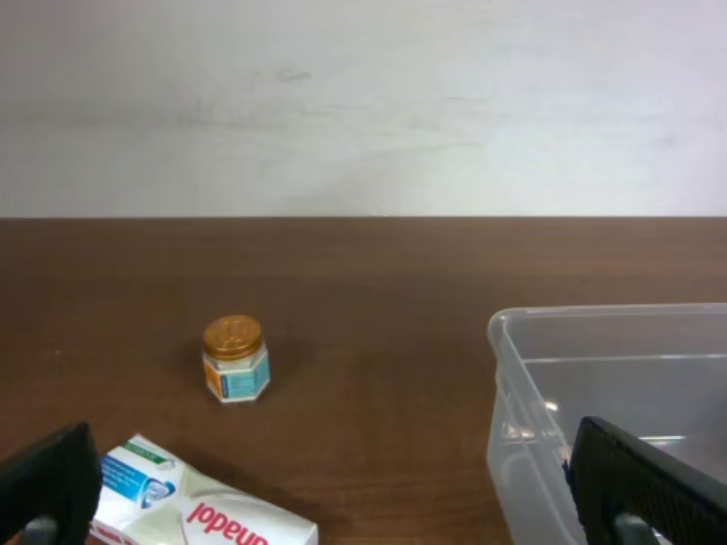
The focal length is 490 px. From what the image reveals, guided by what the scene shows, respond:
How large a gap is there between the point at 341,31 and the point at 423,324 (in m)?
0.33

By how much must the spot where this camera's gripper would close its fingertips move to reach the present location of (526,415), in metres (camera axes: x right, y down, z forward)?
(0.074, 0.027, 0.116)

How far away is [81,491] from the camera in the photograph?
0.283ft

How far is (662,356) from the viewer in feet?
0.95

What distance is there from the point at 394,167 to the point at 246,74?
0.20 m

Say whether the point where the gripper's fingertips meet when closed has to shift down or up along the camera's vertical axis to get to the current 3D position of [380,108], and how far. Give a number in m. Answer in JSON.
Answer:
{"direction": "up", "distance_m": 0.224}

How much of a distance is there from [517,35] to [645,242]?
27.9 cm

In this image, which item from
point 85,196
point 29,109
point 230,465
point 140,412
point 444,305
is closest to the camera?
point 230,465

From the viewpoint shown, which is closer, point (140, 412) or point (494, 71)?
point (140, 412)

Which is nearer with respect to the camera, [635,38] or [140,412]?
[140,412]

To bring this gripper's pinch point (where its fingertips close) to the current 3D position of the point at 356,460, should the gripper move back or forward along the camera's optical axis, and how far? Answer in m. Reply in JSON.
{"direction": "forward", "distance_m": 0.208}

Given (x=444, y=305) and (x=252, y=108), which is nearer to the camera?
(x=444, y=305)

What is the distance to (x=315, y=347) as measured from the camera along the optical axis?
39.9 cm

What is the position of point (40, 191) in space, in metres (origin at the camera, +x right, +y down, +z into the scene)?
(-0.406, -0.102, 0.594)

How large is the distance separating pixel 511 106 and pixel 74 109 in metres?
0.51

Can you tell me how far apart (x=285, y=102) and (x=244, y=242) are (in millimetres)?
168

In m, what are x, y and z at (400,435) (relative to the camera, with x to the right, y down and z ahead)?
(0.024, 0.107, 0.323)

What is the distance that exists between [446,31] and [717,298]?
0.38 m

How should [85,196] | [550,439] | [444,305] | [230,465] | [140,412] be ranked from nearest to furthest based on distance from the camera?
[550,439] → [230,465] → [140,412] → [444,305] → [85,196]

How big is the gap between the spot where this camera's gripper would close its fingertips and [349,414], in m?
0.25

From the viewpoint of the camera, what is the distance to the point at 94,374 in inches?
14.21

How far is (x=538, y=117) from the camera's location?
1.921 feet

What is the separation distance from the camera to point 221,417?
330 millimetres

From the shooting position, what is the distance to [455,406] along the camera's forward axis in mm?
347

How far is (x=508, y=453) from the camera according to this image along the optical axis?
28.1 cm

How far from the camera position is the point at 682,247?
0.58 meters

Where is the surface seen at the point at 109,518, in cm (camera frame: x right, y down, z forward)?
(-12.3, 11.9, 23.0)
